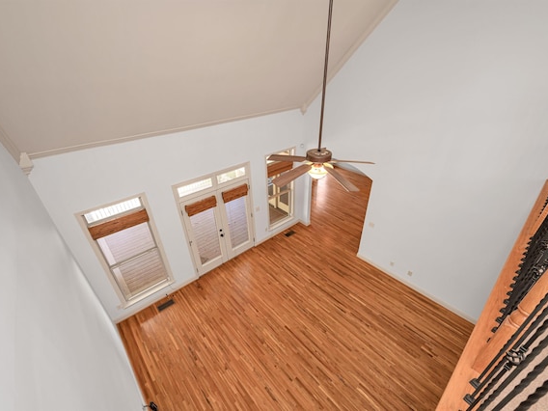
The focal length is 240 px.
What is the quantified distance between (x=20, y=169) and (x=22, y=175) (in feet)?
0.40

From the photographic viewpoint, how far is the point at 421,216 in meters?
4.75

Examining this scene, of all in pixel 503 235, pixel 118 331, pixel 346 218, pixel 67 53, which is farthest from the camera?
pixel 346 218

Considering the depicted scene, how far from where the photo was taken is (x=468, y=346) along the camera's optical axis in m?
1.88

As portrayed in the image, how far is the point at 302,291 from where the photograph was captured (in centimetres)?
534

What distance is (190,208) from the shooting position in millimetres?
5069

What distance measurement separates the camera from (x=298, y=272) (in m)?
5.84

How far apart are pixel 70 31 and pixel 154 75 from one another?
2.95ft

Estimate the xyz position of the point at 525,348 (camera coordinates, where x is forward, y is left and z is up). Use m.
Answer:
(1.14, -1.21, -0.69)

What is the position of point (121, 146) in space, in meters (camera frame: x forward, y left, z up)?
(3.85, 2.35, 0.92)

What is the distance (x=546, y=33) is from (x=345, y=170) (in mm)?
8322

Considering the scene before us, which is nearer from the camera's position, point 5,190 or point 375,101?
point 5,190

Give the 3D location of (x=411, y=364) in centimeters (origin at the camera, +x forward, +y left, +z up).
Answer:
(399, -229, -263)

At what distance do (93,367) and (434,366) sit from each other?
4728 millimetres

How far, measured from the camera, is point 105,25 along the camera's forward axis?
219cm

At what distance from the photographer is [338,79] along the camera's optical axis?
4.98 m

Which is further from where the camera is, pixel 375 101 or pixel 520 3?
pixel 375 101

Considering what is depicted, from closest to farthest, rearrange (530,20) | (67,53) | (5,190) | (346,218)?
(5,190) → (67,53) → (530,20) → (346,218)

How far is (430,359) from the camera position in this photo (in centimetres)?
404

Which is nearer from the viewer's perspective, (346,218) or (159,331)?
(159,331)

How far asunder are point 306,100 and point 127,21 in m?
4.21

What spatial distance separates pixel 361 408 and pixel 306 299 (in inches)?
78.6

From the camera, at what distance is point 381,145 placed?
4835 millimetres
